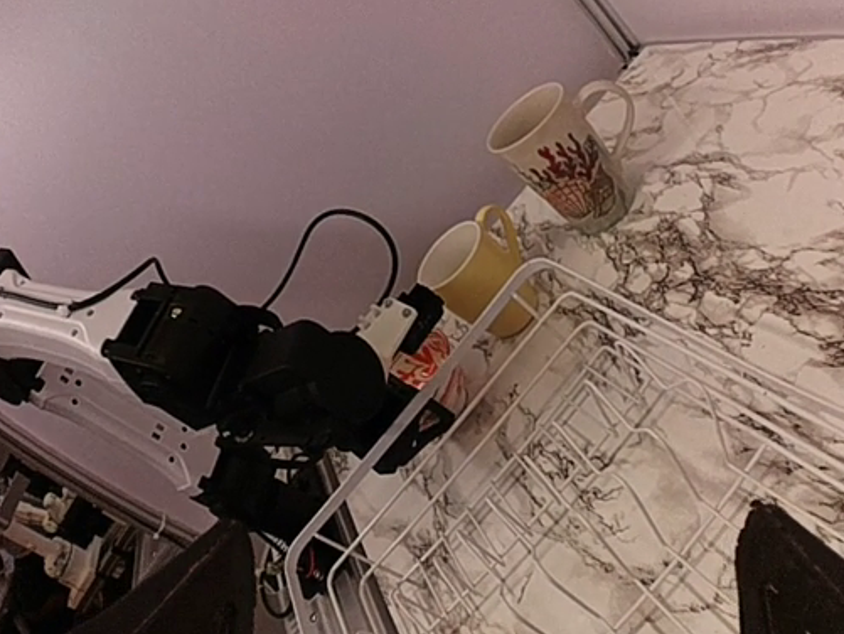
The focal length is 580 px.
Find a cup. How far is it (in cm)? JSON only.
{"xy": [543, 135], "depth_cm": 50.3}
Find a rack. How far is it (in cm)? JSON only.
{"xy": [561, 531], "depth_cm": 38.5}
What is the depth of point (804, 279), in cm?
37.6
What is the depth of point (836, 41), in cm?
49.6
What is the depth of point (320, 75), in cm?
68.9
